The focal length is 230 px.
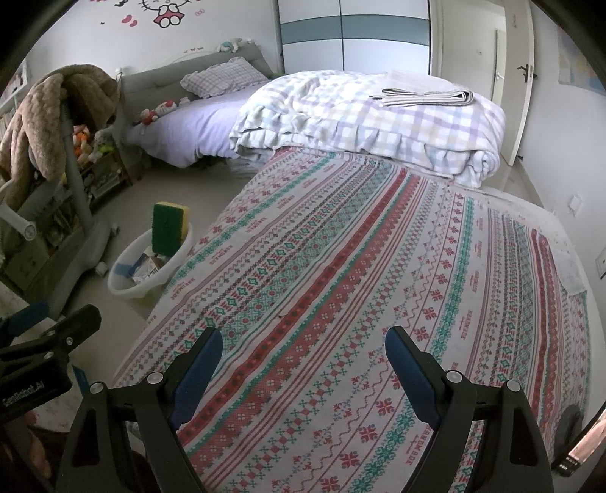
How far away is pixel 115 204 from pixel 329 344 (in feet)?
5.365

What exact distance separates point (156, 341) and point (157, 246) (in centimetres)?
18.1

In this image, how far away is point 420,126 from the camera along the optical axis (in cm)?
34.2

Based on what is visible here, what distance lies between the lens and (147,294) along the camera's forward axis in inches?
11.06

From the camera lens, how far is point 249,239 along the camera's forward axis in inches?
12.41

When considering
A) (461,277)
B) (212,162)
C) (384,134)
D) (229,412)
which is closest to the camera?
(229,412)

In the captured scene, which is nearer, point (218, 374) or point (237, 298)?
point (218, 374)

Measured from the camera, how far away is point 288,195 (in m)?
0.380

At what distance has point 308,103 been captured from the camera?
1.528 feet

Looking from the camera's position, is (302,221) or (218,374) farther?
(302,221)

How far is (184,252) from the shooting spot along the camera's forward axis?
0.304m

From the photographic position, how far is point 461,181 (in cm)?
36.9

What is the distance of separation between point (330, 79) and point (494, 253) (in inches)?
23.09

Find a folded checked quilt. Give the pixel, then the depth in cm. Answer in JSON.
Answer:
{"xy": [378, 121], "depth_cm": 37.9}

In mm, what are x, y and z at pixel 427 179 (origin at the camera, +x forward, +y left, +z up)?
(397, -242, 172)

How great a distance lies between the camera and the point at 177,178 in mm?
1194

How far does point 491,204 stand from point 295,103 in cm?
50.2

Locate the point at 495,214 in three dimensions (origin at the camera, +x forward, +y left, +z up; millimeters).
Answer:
(330, -364, 100)
